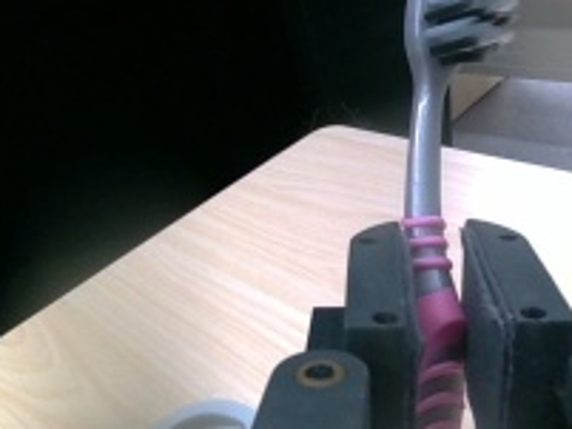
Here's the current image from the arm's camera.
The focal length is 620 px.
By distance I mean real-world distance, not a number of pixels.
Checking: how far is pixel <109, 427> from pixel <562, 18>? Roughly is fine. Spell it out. One hundred forty-three centimetres
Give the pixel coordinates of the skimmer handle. No skimmer handle in view
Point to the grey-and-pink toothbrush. <431, 254>
